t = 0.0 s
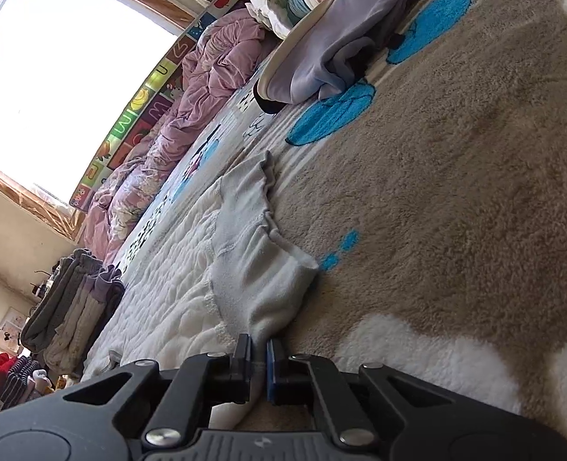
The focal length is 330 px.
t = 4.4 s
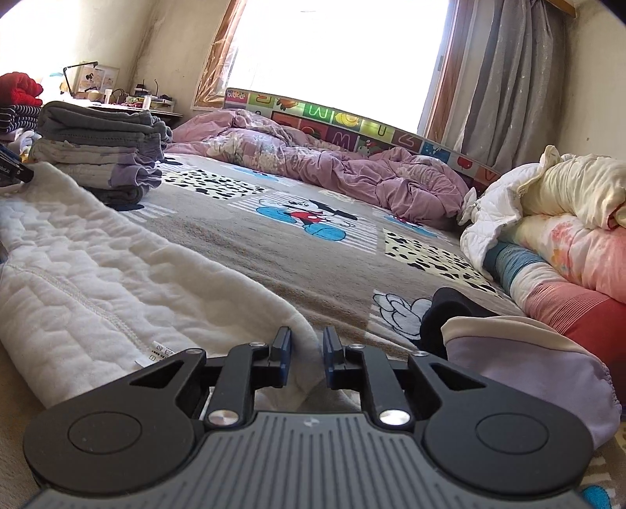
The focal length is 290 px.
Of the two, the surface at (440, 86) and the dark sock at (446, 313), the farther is the surface at (440, 86).
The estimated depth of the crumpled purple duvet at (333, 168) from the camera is 1.22 metres.
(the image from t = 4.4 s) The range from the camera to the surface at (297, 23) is 1.37 metres.
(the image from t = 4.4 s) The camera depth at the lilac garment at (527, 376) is 0.19 metres.
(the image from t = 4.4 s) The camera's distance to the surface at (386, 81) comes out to 1.43 metres.
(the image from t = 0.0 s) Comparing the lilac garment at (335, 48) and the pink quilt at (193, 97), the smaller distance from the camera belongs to the lilac garment.
